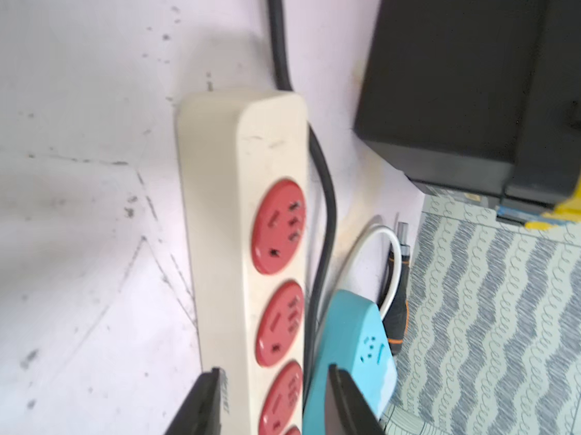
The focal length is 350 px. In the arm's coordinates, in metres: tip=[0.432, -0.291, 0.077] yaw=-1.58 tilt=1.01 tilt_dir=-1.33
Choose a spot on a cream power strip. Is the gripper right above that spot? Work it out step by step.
Cream power strip: at (241, 129)
Where the gripper would land: (139, 321)
Gap right in the image ≈ 0.021 m
Gap up in the image ≈ 0.063 m
Image right, in the arm's axes = (cos(yaw), sin(yaw)) = (cos(-1.58), sin(-1.58)) = (-0.009, -1.000)
Image up, in the arm's axes = (-sin(yaw), cos(yaw)) = (1.000, -0.009)
Move = gap right · image right + gap up · image up = 0.021 · (-0.009, -1.000) + 0.063 · (1.000, -0.009) = (0.063, -0.022) m
New position = tip + move = (0.432, -0.291) + (0.063, -0.022) = (0.495, -0.313) m
Distance to move = √(0.063² + (-0.022)²) = 0.067 m
Lined up (within 0.02 m)? 0.067 ≥ 0.02, so no
